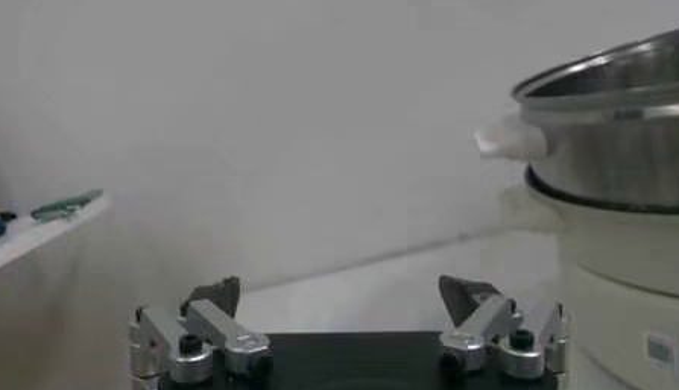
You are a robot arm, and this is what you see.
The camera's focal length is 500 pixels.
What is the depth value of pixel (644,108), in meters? Pixel (644,108) sits about 0.277 m away.
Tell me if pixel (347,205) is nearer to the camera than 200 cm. yes
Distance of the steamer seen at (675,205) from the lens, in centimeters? About 28.5 cm from the camera.
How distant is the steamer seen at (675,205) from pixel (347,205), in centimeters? Around 48.1 cm, point to point.
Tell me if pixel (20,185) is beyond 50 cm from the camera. yes
